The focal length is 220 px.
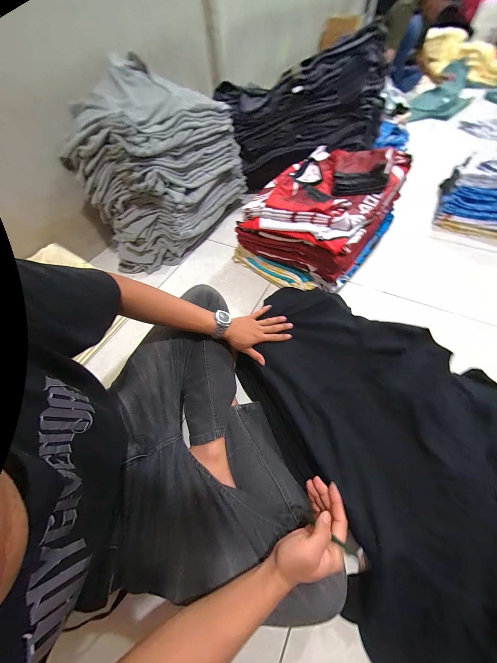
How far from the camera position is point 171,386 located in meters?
0.505

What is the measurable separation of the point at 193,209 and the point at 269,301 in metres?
0.511

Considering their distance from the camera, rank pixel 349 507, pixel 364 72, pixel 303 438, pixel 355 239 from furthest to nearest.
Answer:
pixel 364 72
pixel 355 239
pixel 303 438
pixel 349 507

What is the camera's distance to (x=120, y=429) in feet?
1.457

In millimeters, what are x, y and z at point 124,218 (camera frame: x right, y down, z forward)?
(-434, -393, 771)

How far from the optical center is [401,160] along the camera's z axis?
717 millimetres

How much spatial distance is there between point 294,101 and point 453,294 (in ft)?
3.116

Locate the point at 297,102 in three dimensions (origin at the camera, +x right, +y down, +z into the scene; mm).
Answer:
(175, -823, 795)

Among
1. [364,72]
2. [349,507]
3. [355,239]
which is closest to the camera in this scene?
[349,507]

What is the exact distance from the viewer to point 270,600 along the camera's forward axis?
0.286 m

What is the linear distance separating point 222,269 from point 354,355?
0.611m

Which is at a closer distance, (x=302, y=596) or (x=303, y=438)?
(x=302, y=596)

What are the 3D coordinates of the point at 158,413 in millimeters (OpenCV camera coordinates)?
(-193, 176, 475)

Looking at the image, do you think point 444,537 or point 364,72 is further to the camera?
point 364,72

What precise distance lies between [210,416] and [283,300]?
1.185 ft

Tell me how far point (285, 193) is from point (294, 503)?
0.838 meters

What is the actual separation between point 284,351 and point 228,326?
0.169m

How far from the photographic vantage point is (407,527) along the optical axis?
1.301 ft

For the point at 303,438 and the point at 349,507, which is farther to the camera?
the point at 303,438

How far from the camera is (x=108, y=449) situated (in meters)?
0.417

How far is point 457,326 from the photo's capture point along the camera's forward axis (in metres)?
0.686

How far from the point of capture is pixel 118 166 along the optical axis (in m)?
0.646

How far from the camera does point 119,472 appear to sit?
0.399 meters
